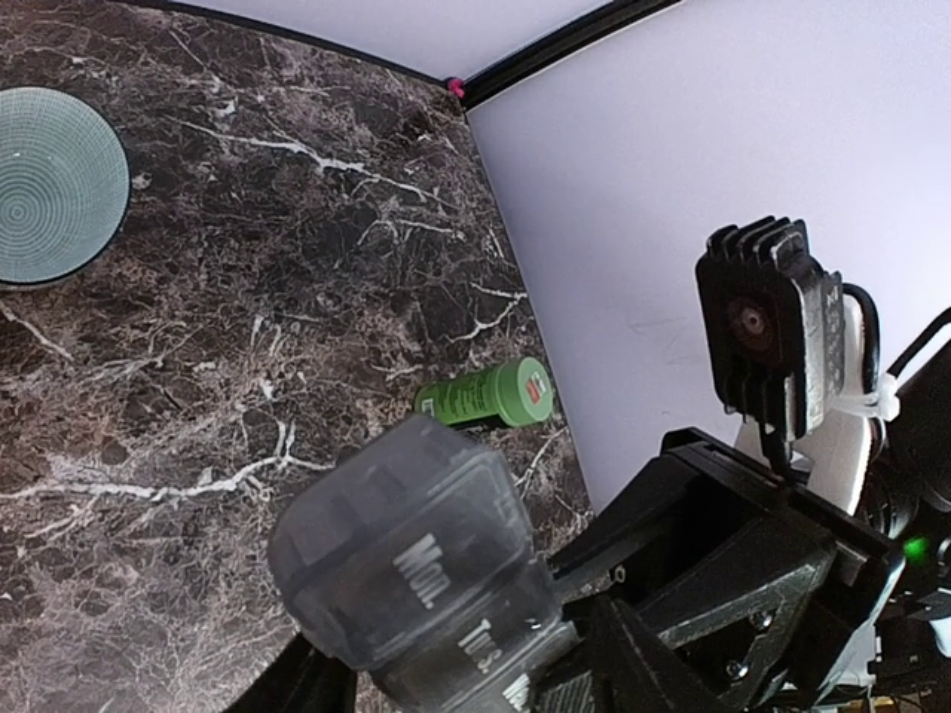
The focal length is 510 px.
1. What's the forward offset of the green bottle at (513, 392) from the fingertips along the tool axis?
262 mm.
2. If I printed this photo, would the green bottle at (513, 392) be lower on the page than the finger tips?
No.
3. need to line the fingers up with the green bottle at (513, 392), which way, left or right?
Right.
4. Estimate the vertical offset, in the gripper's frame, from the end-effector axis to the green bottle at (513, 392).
Down 84 mm.
